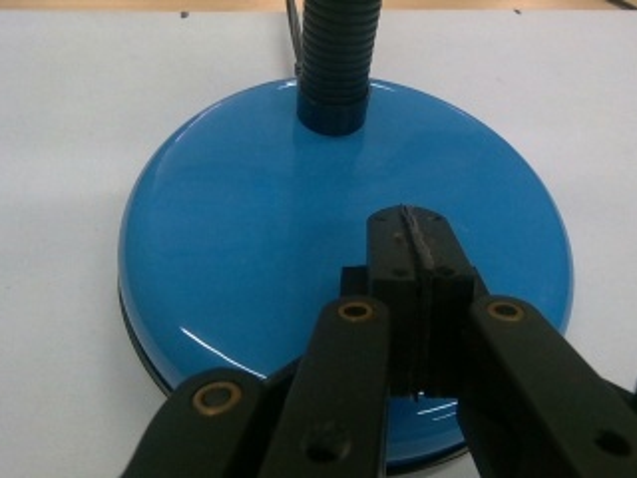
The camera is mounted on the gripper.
measured depth of the spot at pixel (522, 206): 13.1 centimeters
the spot at pixel (221, 90) ↔ the spot at pixel (72, 287) distance: 10.6 centimeters
the spot at pixel (221, 90) farther than the spot at pixel (430, 381) by: 12.0 centimeters
the spot at pixel (536, 102) z-depth: 20.7 centimeters
the spot at pixel (114, 355) distance from lens: 12.4 centimeters
the spot at pixel (188, 82) depth estimate: 20.0 centimeters
depth to the spot at pixel (72, 287): 13.6 centimeters
range the spot at pixel (536, 102) to the spot at pixel (188, 82): 16.7 centimeters
